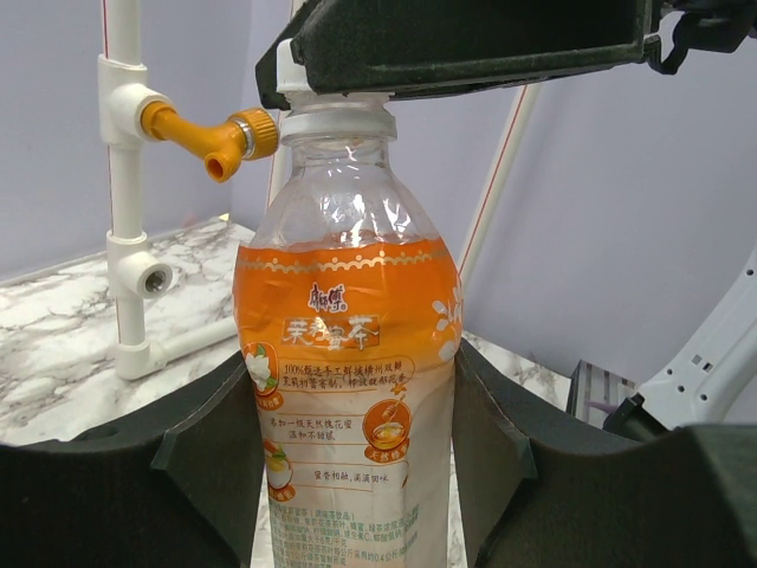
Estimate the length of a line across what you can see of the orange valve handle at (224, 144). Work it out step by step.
Real size ≈ 9.2 cm
Endpoints: (155, 139), (276, 148)
Apparent size = √((276 - 155)² + (148 - 139)²) = 121 px
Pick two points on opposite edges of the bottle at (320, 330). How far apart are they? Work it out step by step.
Real size ≈ 5.5 cm
Endpoints: (239, 330), (460, 330)
Apparent size = 460 - 239 = 221 px
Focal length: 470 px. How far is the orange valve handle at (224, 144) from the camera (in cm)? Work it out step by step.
Distance from the camera = focal length × real size / apparent size = 470 × 9.2 / 121 = 35.7 cm
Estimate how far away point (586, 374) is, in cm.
76.3
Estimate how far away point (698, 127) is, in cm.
59.8
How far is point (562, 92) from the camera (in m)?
0.650
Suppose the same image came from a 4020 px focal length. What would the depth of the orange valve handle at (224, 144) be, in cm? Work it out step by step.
Distance from the camera = focal length × real size / apparent size = 4020 × 9.2 / 121 = 305.7 cm
